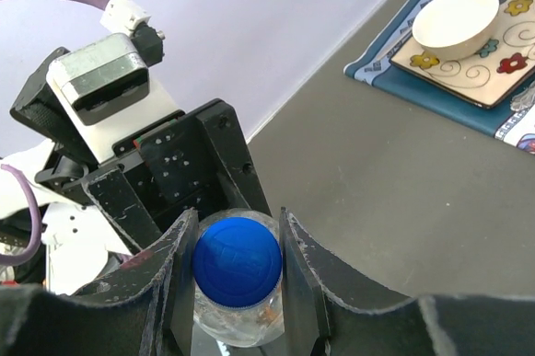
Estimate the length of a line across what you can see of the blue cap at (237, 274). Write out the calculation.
Real size ≈ 2.9 cm
Edges: (237, 217), (237, 307)
Size in pixels = 307 − 217 = 90 px
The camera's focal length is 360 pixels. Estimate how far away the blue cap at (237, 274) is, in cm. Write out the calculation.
Distance from the camera = focal length × real size / size in pixels = 360 × 2.9 / 90 = 11.6 cm
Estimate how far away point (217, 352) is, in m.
0.59
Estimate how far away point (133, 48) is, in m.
0.18
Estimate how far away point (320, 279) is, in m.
0.08
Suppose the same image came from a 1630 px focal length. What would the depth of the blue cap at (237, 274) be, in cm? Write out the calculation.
Distance from the camera = focal length × real size / size in pixels = 1630 × 2.9 / 90 = 52.5 cm
